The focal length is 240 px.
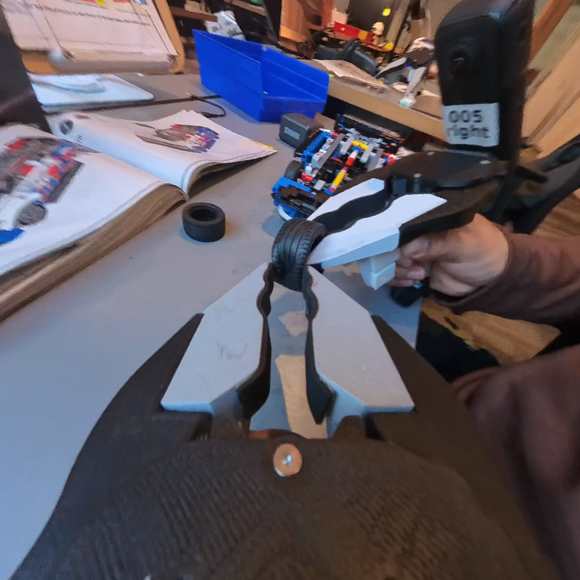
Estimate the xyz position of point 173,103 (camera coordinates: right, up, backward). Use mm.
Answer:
(-249, 398, -519)

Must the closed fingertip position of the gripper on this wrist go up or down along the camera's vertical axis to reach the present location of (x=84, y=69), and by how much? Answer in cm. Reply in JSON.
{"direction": "up", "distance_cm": 30.2}

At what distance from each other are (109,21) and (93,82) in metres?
0.134

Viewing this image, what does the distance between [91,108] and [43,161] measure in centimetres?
26.2

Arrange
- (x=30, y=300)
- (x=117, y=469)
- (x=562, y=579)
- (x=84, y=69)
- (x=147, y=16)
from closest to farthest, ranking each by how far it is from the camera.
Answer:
(x=117, y=469)
(x=562, y=579)
(x=30, y=300)
(x=84, y=69)
(x=147, y=16)

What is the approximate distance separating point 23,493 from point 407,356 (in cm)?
18.5

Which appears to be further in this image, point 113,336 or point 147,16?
point 147,16

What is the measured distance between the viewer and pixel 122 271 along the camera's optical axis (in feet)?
0.693

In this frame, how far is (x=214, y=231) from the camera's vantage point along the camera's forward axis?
0.828ft

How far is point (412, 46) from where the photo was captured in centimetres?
226.4

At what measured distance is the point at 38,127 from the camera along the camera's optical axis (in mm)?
292

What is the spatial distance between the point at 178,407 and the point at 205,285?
0.169m

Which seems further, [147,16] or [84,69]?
[147,16]

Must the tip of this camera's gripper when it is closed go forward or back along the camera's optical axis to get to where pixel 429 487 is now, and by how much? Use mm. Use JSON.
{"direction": "back", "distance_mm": 106}

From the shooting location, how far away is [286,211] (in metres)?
0.292

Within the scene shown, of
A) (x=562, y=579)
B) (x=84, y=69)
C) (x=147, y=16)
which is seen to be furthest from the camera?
(x=147, y=16)

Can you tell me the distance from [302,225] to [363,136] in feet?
1.188

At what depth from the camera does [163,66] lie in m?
0.452

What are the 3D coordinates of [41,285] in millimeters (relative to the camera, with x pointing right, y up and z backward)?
(-182, 3, -178)

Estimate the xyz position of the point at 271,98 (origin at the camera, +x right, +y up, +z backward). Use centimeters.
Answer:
(-4.0, 41.4, -52.7)

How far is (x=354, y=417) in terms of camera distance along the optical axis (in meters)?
0.060

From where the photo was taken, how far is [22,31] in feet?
0.974

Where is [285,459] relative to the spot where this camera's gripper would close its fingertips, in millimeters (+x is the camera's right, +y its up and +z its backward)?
(-1, -51, 100)

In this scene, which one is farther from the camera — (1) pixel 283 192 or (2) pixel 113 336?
(1) pixel 283 192

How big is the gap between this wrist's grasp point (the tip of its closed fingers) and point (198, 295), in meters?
0.102

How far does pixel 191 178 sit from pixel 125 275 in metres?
0.145

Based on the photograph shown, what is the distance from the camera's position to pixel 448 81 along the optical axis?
0.523 feet
